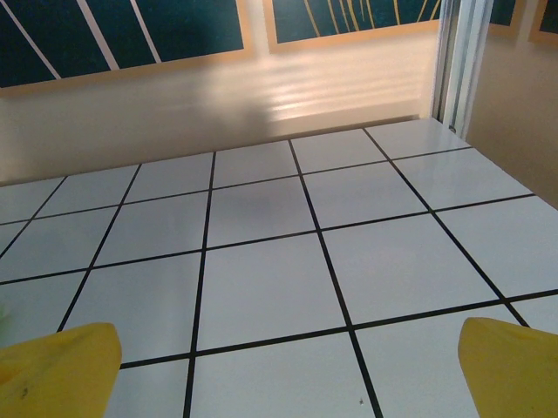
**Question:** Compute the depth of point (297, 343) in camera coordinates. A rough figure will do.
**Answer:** About 0.21 m from the camera.

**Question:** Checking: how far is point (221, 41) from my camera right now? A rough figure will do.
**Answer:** Roughly 0.42 m.

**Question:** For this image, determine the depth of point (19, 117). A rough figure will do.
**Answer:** Approximately 0.44 m.

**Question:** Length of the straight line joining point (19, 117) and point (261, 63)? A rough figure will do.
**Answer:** My estimate is 0.32 m.

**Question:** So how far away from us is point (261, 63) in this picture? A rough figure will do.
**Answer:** About 0.44 m.

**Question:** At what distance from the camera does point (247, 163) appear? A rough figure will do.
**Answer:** Around 0.42 m.

